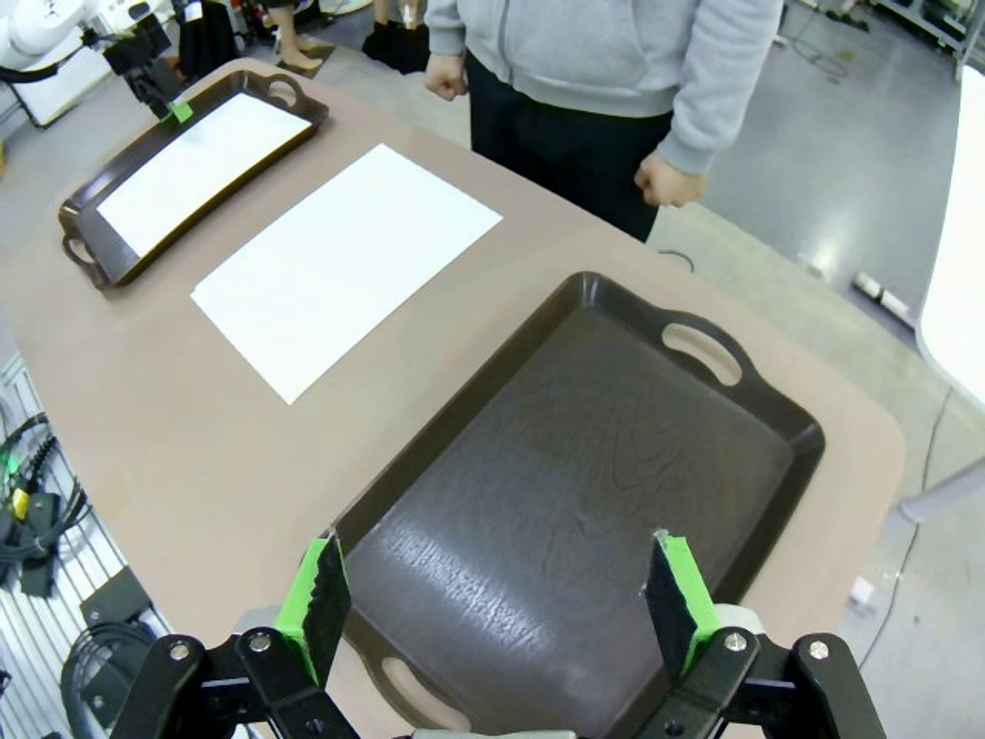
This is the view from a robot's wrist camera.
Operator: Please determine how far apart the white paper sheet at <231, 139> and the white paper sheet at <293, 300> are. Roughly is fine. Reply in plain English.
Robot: They're about 14 inches apart.
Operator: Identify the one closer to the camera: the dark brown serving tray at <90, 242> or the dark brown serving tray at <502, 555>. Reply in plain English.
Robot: The dark brown serving tray at <502, 555> is nearer.
